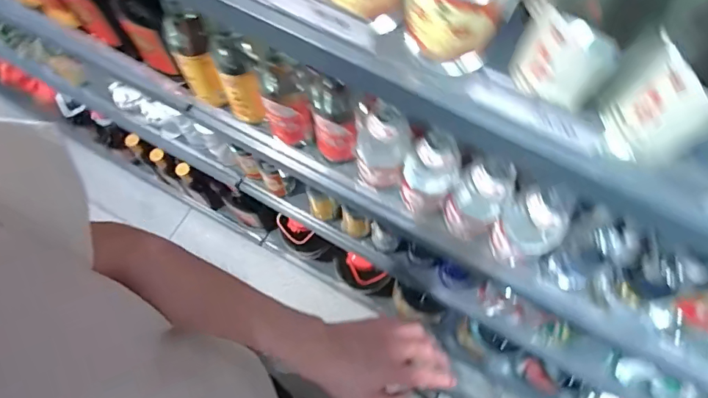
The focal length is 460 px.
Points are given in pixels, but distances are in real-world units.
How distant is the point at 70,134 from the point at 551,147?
1.498 meters

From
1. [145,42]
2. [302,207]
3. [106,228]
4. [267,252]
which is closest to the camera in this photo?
[106,228]

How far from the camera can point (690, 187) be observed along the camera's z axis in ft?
1.119

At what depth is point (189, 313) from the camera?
486 mm

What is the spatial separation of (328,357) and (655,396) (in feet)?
2.289

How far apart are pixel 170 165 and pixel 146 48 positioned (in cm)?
60.1

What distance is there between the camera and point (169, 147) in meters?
1.153

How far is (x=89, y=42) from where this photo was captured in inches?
30.45

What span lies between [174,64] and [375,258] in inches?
22.61

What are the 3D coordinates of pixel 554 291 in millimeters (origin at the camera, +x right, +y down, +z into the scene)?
(284, 131, 654)

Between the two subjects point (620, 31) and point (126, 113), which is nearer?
point (620, 31)

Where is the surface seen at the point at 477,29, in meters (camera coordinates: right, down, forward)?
(0.090, -0.124, 0.337)

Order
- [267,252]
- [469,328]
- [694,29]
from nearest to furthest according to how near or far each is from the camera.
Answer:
[694,29] < [469,328] < [267,252]

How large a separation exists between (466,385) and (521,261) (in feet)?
2.744

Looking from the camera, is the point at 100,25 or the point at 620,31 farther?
the point at 100,25

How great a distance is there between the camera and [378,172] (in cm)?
67.5

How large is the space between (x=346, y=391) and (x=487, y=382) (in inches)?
37.42

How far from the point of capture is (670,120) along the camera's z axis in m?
0.307

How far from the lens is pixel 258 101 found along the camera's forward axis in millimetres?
694

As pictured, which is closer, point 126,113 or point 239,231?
point 126,113

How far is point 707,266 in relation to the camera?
477mm

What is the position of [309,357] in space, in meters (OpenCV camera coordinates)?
(-0.050, 0.178, 0.516)

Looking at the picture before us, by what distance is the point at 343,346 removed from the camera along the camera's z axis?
531 millimetres
